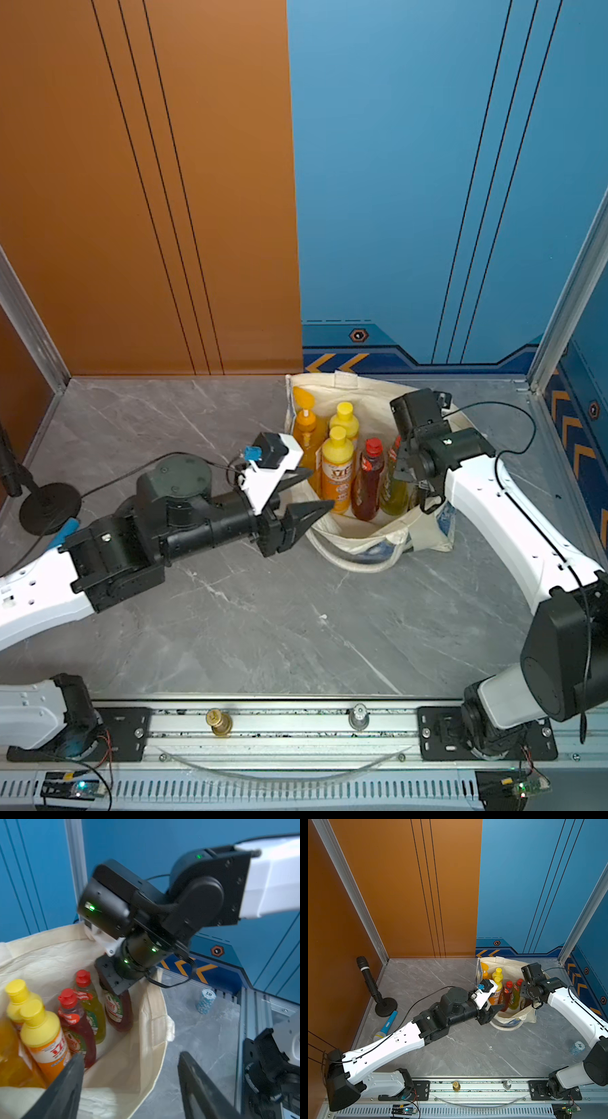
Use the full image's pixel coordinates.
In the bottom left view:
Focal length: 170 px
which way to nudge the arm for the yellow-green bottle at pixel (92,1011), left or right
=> left
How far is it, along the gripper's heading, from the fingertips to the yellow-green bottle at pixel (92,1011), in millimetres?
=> approximately 224 millimetres
